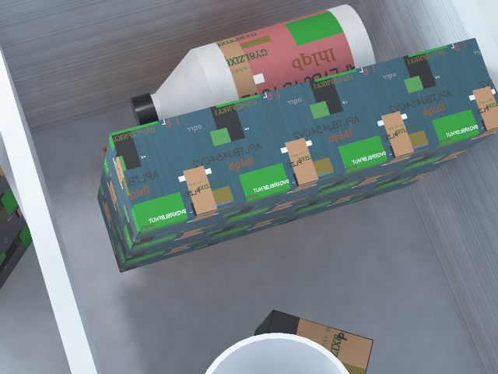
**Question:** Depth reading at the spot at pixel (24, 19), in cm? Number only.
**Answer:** 61.4

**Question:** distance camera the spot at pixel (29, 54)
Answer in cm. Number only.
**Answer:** 65.8

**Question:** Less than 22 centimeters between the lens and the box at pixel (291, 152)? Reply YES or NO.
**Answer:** NO

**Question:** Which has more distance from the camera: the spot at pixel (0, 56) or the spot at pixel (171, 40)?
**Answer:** spot at pixel (171, 40)

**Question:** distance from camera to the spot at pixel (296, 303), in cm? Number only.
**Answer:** 75.0

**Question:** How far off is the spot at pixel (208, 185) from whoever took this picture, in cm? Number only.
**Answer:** 51.4

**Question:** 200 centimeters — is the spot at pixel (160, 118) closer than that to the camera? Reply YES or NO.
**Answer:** YES

